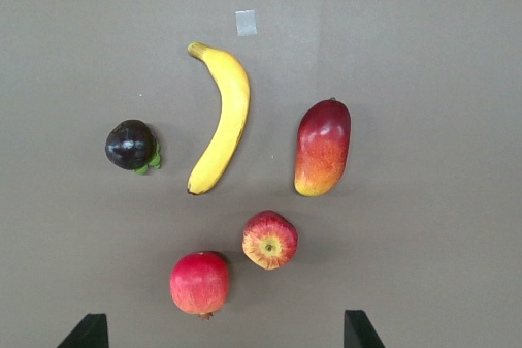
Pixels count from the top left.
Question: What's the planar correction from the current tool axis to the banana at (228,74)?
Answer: 2.1 cm to the left, 14.8 cm up

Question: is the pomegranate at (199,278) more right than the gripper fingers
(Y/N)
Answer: N

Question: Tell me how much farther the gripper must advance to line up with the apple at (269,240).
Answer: approximately 31.6 cm

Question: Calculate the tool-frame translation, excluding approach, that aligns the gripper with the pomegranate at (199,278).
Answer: 5.7 cm to the left, 10.0 cm down

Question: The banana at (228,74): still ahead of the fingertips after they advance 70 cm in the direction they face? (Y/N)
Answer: N

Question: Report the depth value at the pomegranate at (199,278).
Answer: approximately 49.3 cm

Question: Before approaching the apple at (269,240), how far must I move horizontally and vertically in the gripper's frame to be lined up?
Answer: 2.9 cm to the right, 5.1 cm down

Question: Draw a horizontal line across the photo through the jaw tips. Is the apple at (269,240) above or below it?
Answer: above

